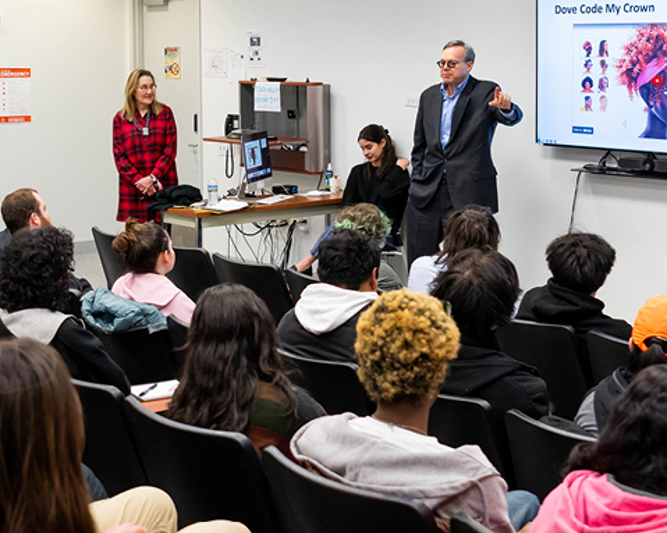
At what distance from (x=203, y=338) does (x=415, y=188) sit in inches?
159

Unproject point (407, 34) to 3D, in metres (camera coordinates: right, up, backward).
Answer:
(0.52, 1.64, -6.59)

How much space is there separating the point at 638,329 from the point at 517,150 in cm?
371

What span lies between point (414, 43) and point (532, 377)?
437 cm

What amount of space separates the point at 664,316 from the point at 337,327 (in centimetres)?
103

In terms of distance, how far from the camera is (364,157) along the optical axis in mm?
7057

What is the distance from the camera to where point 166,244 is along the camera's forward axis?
3.68 m

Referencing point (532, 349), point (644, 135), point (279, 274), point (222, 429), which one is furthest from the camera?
point (644, 135)

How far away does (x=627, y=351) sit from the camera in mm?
3008

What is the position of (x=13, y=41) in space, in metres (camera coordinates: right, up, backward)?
(-2.75, 1.94, -7.94)

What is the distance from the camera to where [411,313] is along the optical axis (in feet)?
6.20

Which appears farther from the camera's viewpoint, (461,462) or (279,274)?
(279,274)

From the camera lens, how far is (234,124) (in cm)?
775

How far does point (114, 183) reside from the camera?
28.9ft

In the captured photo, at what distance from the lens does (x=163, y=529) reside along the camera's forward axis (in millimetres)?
1933

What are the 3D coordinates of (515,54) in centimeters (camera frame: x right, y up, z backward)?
(116, 134, -595)

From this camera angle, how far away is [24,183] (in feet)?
26.8

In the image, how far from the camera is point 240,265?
440 centimetres

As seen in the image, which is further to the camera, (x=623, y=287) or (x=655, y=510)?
(x=623, y=287)

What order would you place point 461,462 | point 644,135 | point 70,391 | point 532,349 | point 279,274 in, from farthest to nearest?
point 644,135 > point 279,274 > point 532,349 > point 461,462 > point 70,391

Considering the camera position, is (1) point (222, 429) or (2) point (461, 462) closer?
(2) point (461, 462)

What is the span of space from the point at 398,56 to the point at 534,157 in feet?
4.42

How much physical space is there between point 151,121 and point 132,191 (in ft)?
1.83
